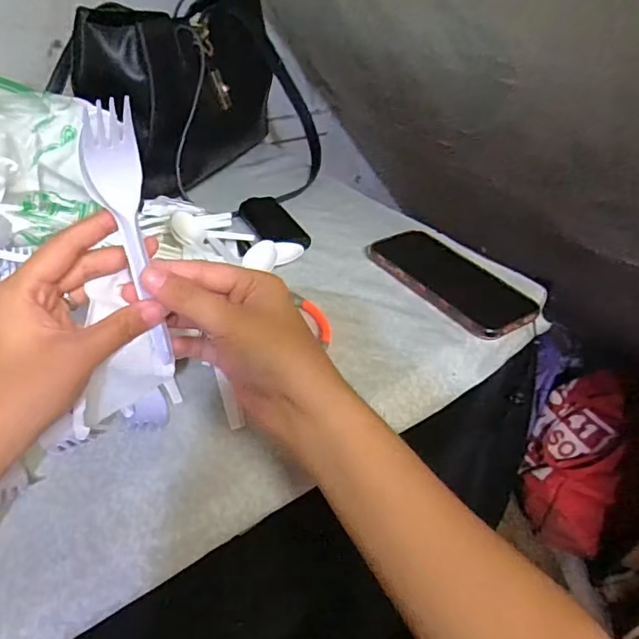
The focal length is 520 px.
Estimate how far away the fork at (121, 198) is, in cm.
28.5
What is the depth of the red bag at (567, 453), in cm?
108.7
